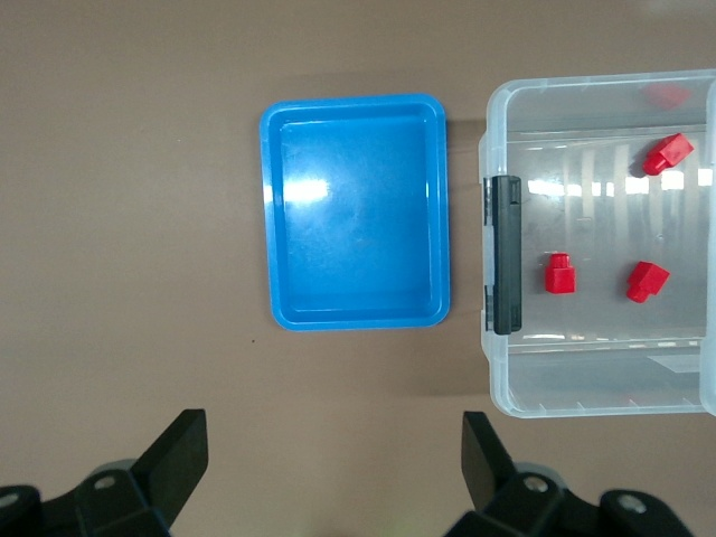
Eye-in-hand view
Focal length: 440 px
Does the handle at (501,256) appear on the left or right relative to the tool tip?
right
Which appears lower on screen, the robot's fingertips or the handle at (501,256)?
the robot's fingertips
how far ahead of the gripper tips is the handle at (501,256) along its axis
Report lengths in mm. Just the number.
325
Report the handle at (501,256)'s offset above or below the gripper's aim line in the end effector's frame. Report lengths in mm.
up by 53
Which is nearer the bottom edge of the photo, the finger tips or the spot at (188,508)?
the spot at (188,508)
